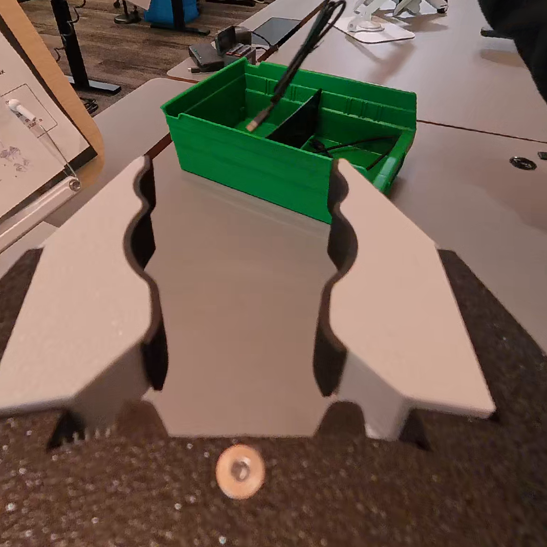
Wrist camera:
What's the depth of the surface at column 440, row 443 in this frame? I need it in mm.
About 65 millimetres.
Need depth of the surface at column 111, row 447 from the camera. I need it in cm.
About 5.6 centimetres.
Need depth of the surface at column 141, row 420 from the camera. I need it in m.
About 0.062 metres.
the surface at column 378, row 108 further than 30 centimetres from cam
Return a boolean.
True
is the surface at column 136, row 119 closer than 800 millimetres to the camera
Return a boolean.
True
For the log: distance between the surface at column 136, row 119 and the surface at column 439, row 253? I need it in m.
About 0.676 metres.
